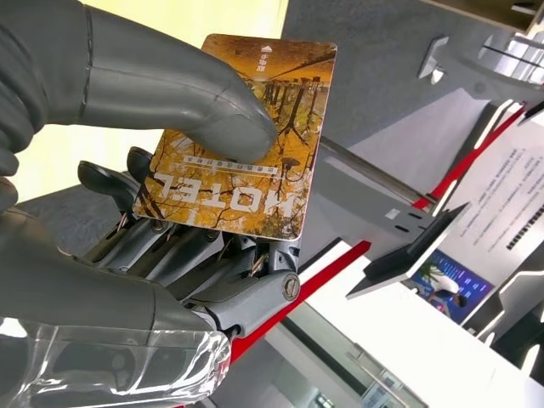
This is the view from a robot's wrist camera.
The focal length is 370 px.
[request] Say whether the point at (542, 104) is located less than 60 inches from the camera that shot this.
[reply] No
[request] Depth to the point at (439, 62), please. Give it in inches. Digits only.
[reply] 122.2
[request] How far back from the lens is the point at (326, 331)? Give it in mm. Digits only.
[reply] 3273
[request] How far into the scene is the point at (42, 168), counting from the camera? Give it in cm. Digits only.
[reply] 37.6
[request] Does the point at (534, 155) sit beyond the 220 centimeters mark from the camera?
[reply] Yes
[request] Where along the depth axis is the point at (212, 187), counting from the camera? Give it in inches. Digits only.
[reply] 4.6
